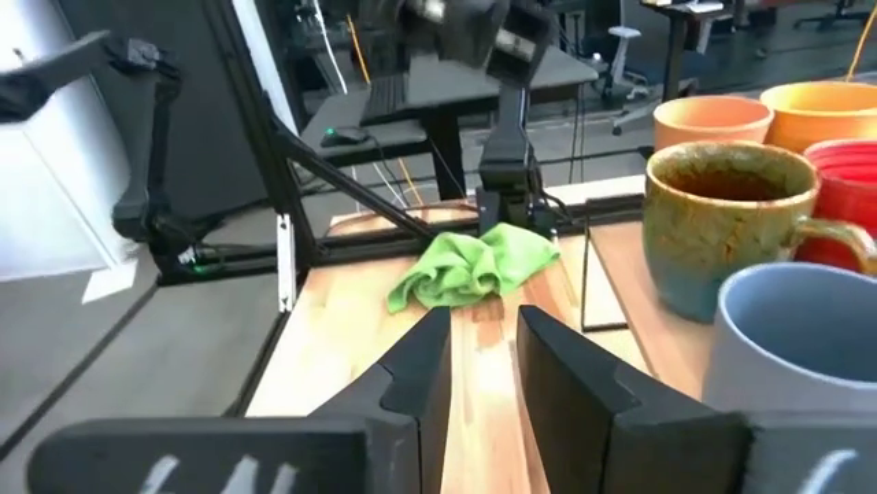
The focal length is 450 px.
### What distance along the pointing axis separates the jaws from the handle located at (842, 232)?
approx. 6 inches

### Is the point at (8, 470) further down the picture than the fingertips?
yes

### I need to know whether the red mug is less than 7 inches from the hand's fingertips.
no

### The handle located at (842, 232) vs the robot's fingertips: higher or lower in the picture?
higher

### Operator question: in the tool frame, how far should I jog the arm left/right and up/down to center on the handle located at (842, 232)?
right 8 inches; down 1 inch

